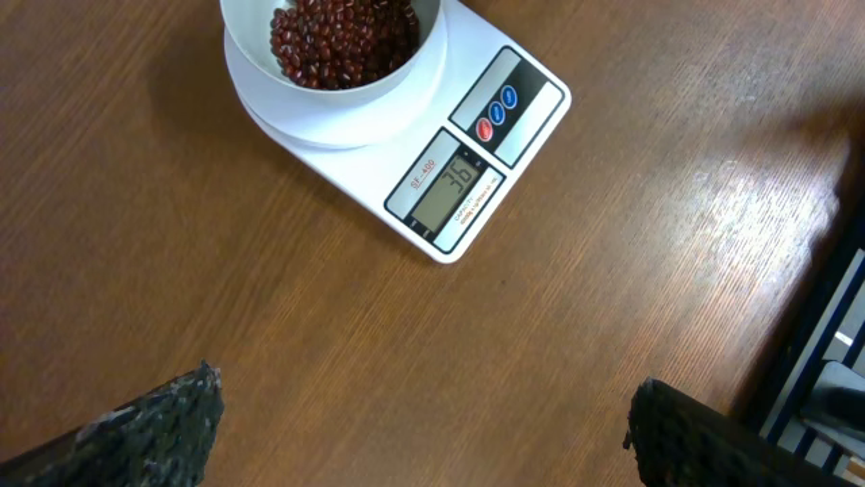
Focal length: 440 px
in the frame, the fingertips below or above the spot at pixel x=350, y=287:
below
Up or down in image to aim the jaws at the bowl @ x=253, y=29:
up
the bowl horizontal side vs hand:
left
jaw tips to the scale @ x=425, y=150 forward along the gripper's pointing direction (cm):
21.9
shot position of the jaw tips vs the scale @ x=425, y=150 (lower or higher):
lower
